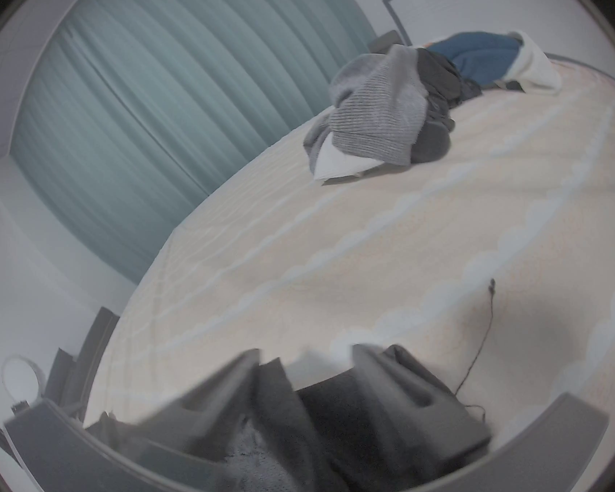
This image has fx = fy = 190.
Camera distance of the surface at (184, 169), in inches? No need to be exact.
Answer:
Around 47 inches
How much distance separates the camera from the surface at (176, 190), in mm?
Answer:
Around 1272 millimeters
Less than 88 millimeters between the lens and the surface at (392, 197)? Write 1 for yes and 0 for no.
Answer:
0
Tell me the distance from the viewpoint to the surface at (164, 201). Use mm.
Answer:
Around 1293 millimeters
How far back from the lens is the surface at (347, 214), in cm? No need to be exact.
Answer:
Around 17 centimeters
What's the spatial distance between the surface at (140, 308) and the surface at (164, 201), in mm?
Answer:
Around 1243 millimeters
